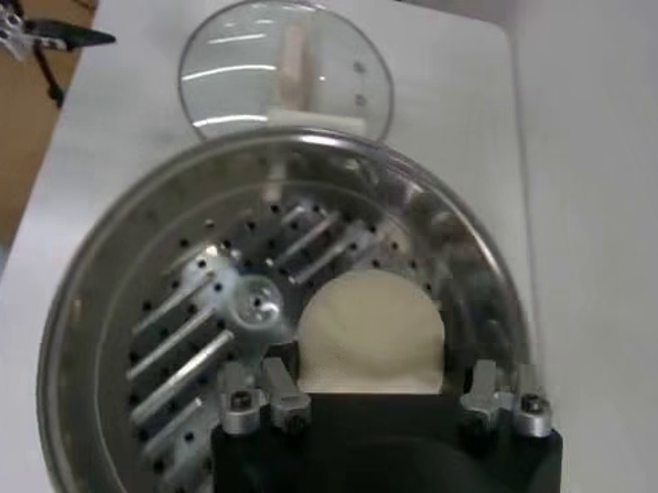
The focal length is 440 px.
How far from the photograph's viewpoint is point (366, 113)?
592 mm

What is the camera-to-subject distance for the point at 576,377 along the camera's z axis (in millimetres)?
457

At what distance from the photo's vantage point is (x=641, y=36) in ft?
1.395

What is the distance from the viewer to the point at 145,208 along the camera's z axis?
297mm

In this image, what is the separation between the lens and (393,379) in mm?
222

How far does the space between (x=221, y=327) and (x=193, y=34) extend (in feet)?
1.465

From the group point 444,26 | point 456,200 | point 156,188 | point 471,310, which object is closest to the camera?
point 156,188

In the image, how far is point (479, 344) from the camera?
0.336 meters

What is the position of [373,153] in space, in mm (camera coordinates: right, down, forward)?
(33, -68, 321)

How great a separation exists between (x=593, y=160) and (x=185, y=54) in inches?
20.47

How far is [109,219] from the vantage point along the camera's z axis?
0.900ft

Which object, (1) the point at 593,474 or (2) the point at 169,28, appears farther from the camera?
(2) the point at 169,28

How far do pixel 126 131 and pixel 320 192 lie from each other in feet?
0.990

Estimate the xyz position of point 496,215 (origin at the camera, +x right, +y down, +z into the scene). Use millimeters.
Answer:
(226, -42, 580)

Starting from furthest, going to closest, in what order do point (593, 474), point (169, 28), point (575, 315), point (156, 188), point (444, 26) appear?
point (444, 26) → point (169, 28) → point (575, 315) → point (593, 474) → point (156, 188)

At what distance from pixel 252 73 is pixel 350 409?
529 millimetres

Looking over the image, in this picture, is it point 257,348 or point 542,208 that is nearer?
point 257,348

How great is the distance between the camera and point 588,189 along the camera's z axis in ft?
1.566

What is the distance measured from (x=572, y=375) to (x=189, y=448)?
0.398 m

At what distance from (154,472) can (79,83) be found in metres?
0.475

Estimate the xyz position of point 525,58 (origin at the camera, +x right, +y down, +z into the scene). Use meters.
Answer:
(0.301, -0.288, 0.653)

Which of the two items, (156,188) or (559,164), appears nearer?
(156,188)

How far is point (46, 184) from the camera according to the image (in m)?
0.504
